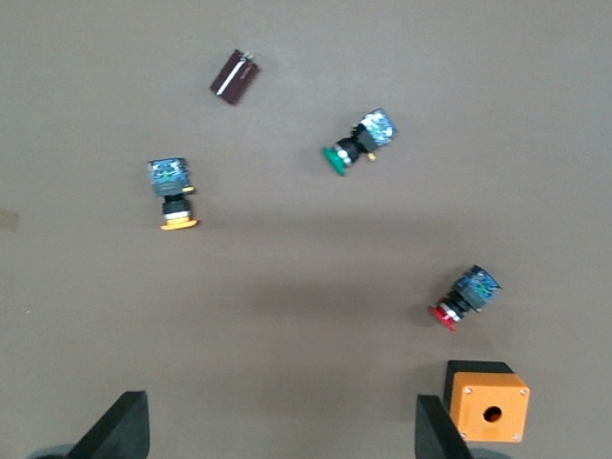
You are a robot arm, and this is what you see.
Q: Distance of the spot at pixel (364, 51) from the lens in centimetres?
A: 50.1
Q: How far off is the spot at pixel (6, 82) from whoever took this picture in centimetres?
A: 51.4
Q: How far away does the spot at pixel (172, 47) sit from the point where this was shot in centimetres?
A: 50.4
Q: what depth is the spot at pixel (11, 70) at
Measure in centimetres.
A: 51.1
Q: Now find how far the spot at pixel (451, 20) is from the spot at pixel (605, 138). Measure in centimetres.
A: 22.4
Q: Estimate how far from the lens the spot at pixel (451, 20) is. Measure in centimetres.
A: 49.3
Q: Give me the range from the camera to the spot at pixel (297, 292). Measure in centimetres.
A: 55.5
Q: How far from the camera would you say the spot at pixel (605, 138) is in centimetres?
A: 51.4
